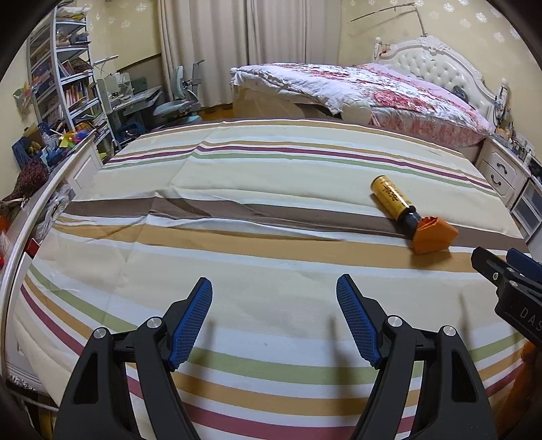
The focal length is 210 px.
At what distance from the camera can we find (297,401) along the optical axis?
0.291ft

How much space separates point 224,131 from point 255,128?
57mm

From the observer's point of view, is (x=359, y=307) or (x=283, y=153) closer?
(x=359, y=307)

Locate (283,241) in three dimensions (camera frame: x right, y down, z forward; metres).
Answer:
(0.008, 0.012, 0.168)

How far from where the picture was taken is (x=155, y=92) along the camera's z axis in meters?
1.617

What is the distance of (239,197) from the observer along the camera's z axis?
20.7 centimetres

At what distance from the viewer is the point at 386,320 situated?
2.77 inches

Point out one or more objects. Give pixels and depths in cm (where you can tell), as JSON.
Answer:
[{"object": "desk", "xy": [134, 99], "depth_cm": 133.2}, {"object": "metal rail", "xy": [41, 203]}, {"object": "yellow-labelled dark bottle", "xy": [393, 198], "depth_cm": 17.5}, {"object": "striped sheet", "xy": [237, 176], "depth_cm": 23.3}]

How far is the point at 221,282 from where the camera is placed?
14.5cm

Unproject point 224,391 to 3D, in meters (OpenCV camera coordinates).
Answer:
(-0.029, 0.098, 0.093)

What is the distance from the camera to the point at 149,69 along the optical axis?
1.664 m

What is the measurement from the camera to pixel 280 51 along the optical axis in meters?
2.031

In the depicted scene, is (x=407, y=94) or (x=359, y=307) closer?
(x=359, y=307)

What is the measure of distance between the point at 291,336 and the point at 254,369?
0.032 meters

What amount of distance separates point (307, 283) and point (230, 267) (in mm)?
58

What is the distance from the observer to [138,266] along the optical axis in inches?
6.03

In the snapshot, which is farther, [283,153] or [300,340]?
[283,153]

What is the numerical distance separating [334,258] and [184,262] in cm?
11.9
